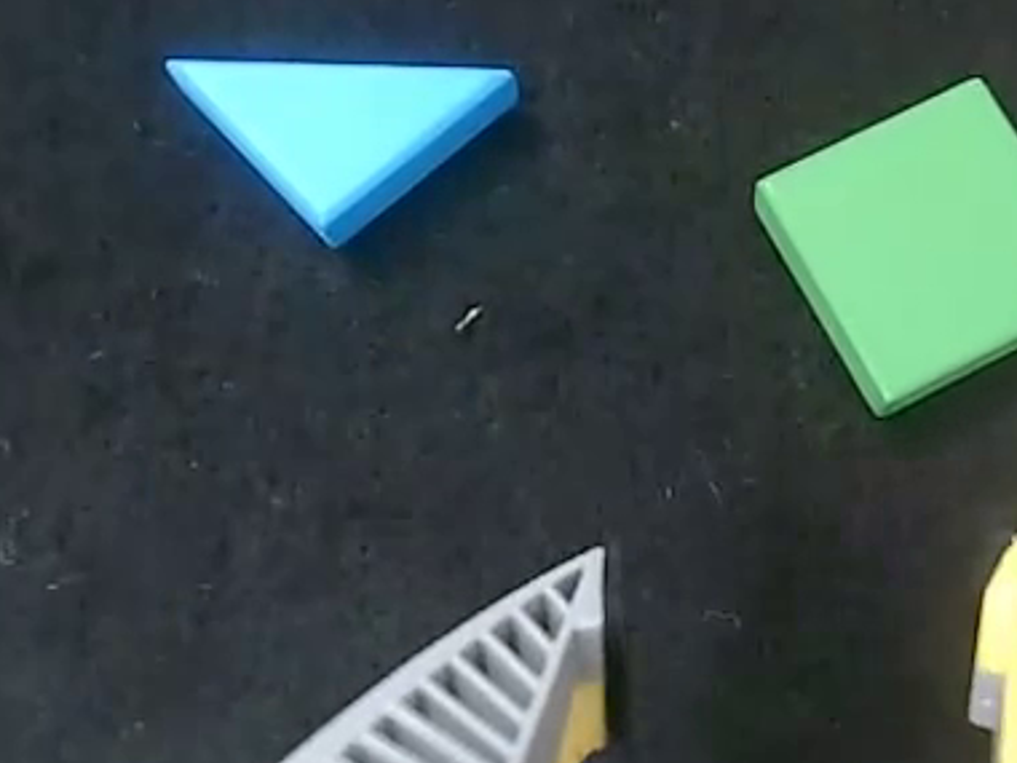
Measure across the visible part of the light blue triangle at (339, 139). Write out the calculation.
True span ≈ 2.5 cm
Opposite edges: (337, 245), (342, 65)
Apparent span = sqrt((342 - 337)^2 + (245 - 65)^2) = 180 px
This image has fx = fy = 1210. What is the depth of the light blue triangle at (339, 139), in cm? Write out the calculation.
Depth = focal length * true span / apparent span = 1210 * 2.5 / 180 = 16.8 cm
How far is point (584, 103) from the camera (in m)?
0.17
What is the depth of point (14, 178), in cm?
17.0
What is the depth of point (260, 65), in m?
0.17
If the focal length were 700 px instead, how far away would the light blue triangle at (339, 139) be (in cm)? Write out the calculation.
Depth = focal length * true span / apparent span = 700 * 2.5 / 180 = 9.7 cm
